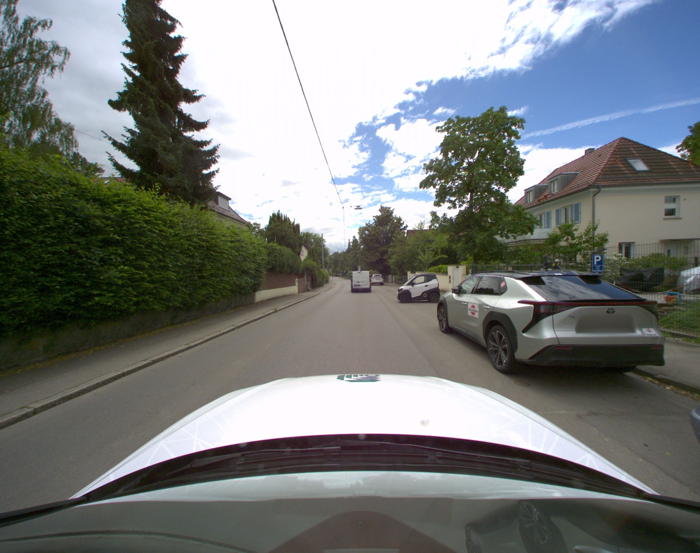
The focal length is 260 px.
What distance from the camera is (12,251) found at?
13.0ft

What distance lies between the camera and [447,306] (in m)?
6.48

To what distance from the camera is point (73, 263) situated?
483 centimetres

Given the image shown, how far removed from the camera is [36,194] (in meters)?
4.28

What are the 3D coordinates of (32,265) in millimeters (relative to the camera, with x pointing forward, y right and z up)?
(4230, -5212, 153)

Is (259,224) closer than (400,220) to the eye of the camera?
Yes

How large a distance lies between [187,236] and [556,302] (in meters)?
8.53

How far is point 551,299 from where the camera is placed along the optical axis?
351cm

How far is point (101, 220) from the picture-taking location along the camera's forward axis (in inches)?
211

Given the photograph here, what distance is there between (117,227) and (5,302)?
2.24m

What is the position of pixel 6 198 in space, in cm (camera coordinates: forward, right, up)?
(386, -515, 112)

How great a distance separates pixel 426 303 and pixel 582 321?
33.5 feet

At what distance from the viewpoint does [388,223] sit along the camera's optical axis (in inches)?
2010

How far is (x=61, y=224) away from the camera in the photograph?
15.1ft

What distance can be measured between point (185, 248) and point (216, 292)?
2.44 m

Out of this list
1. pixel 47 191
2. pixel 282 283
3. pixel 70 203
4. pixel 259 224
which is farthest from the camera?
pixel 259 224

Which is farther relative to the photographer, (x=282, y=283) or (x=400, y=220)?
(x=400, y=220)

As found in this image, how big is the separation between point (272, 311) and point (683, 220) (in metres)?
26.2

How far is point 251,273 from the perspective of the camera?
12799mm

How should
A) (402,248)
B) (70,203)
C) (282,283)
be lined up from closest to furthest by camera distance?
(70,203) → (282,283) → (402,248)

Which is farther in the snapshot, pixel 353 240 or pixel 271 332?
pixel 353 240

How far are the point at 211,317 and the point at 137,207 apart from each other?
458cm

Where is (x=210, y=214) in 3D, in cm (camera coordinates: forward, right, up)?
(892, -493, 203)
